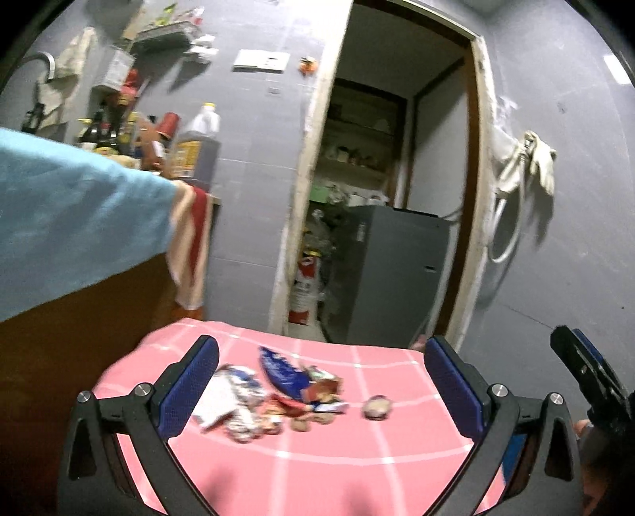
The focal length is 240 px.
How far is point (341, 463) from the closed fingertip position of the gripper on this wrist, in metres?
0.165

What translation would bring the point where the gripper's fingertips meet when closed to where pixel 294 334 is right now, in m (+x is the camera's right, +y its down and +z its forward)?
(-0.161, 0.397, 1.409)

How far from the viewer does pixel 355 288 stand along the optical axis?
1.201 metres

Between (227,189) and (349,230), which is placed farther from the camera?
(349,230)

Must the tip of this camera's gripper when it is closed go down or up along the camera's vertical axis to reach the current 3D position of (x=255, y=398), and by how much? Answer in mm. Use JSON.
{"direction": "down", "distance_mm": 95}

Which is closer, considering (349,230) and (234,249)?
(234,249)

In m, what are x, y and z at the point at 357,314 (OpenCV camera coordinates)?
(0.191, 0.230, 1.178)

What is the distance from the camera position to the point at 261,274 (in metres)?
0.722

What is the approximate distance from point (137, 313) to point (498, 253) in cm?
113.1

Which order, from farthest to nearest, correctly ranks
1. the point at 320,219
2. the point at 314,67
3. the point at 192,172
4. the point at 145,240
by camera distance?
the point at 320,219 > the point at 314,67 > the point at 192,172 > the point at 145,240

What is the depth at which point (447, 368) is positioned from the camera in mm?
82

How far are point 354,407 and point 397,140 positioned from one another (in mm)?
2155

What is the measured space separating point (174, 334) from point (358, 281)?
940 millimetres

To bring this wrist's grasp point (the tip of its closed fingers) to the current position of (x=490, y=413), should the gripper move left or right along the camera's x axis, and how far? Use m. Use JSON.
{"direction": "right", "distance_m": 0.056}

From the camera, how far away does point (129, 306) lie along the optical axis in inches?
10.45

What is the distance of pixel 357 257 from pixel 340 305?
317 mm

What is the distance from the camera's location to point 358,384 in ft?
1.099

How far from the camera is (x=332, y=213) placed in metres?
1.659

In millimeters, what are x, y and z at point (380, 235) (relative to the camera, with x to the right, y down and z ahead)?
(287, -152, 1117)

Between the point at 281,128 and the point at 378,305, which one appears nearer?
the point at 281,128

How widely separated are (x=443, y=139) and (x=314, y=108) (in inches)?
45.58

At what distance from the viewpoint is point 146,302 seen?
318 millimetres

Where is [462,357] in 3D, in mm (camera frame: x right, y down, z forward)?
(634, 399, 888)

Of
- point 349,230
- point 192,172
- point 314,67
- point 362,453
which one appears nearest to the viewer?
point 362,453

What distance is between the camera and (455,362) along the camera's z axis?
3.18 inches

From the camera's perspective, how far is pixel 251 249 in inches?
27.67

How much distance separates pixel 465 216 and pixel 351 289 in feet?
2.187
